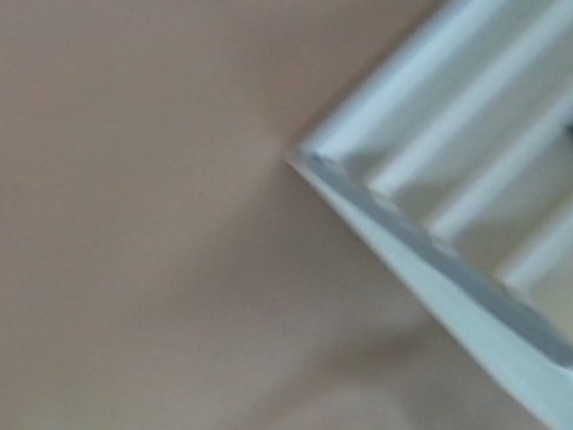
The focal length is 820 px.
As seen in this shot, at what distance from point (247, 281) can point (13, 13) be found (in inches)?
11.27

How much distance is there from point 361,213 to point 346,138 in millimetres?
83

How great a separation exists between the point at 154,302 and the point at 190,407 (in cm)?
11.5

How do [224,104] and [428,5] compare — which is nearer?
[224,104]

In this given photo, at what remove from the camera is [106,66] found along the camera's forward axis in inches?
20.89

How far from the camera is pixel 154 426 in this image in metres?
0.69

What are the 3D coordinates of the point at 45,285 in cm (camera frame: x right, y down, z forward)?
(-17.6, 5.2, 58.4)

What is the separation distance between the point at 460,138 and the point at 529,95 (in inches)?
2.00

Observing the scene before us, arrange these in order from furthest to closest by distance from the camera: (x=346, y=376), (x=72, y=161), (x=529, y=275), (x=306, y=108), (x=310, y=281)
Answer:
(x=346, y=376) > (x=310, y=281) > (x=306, y=108) > (x=72, y=161) > (x=529, y=275)

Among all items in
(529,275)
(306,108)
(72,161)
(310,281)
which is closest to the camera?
(529,275)

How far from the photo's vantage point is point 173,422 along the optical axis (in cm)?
69.6

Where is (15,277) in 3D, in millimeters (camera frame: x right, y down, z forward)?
(-194, 46, 570)

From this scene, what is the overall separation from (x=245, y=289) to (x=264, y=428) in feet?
0.50

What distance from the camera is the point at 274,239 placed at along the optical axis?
65.7 cm

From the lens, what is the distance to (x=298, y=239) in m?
0.67

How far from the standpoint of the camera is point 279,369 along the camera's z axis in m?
0.72

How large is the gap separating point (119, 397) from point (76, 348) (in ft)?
0.21

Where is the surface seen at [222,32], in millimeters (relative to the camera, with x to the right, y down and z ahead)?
(-44, -126, 558)

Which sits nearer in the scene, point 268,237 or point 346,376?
point 268,237

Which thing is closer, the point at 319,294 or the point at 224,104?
the point at 224,104

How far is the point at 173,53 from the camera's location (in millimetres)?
549

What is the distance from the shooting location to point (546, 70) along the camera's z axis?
561 mm

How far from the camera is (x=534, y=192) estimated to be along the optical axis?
50.9 centimetres
